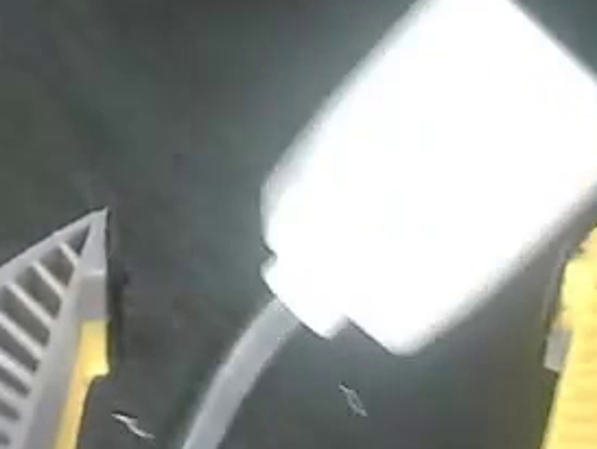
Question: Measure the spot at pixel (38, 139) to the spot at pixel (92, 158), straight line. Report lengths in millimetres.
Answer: about 10 millimetres

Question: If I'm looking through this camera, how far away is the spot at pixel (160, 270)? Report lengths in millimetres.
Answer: about 172 millimetres

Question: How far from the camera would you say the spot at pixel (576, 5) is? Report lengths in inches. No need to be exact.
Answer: about 6 inches

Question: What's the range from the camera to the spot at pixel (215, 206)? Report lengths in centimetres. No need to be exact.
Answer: about 17 centimetres

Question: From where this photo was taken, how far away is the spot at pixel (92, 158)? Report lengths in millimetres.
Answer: about 164 millimetres

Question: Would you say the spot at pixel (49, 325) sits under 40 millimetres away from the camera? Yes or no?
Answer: no

